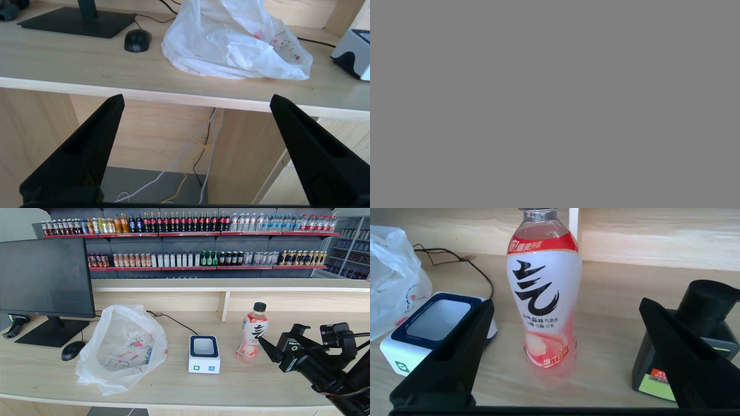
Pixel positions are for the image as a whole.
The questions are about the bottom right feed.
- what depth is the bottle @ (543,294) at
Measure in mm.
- 153 millimetres.
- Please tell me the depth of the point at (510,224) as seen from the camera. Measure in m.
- 0.445 metres.
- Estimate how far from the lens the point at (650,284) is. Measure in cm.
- 37.9 centimetres.
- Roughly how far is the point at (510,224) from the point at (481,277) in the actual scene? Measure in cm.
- 14.2 centimetres.
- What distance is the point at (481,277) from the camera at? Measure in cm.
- 44.0 centimetres.
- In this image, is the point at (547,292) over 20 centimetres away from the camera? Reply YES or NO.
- NO.
